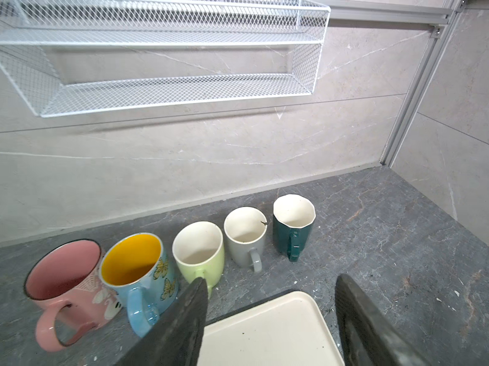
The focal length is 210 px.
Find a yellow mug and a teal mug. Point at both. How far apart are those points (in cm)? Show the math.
Yellow mug: pixel (197, 245), depth: about 38.5 cm
Teal mug: pixel (295, 215), depth: about 43.9 cm
Difference in the image plane: about 19.5 cm
Depth difference = 43.9 - 38.5 = 5.4 cm
Distance = sqrt(difference in the image plane^2 + depth difference^2) = sqrt(19.5^2 + 5.4^2) = 20.2 cm
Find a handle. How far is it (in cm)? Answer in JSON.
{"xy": [142, 311], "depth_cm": 27.4}
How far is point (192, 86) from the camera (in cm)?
37.1
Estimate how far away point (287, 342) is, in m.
0.334
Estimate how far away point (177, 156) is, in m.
0.501
